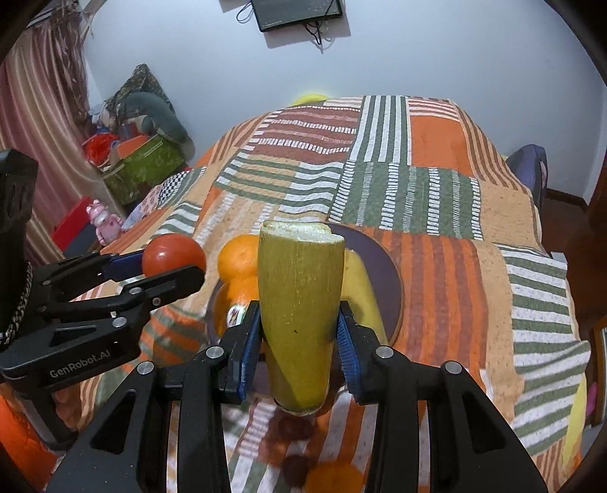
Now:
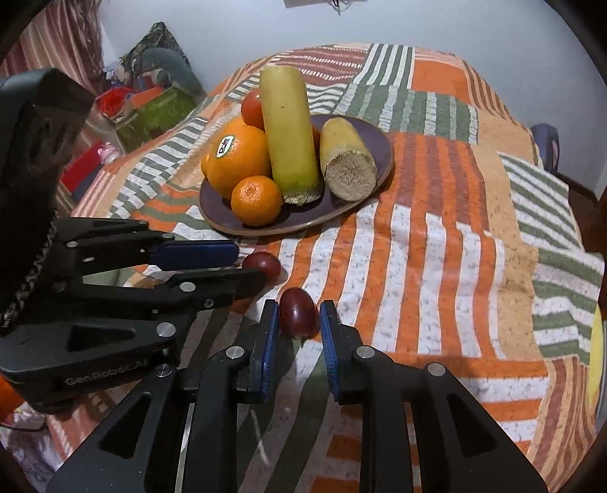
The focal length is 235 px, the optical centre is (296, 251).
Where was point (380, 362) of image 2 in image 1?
on the gripper
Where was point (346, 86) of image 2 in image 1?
[343, 166]
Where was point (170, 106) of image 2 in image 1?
[156, 155]
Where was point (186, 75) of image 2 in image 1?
[170, 122]
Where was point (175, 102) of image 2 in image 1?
[161, 150]
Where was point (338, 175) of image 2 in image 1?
hidden
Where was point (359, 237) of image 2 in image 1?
hidden
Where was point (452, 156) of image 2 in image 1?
[459, 274]
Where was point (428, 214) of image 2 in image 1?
hidden
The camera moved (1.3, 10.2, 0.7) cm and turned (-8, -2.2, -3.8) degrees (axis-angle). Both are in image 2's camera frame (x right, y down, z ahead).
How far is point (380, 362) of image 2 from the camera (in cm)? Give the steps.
Match in image 1: it moves with the camera, so can't triangulate
Estimated depth ~ 6.9 cm
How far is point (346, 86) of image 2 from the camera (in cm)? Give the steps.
Match in image 1: (343, 166)
Lens distortion: too large to triangulate
Estimated depth ~ 32.3 cm
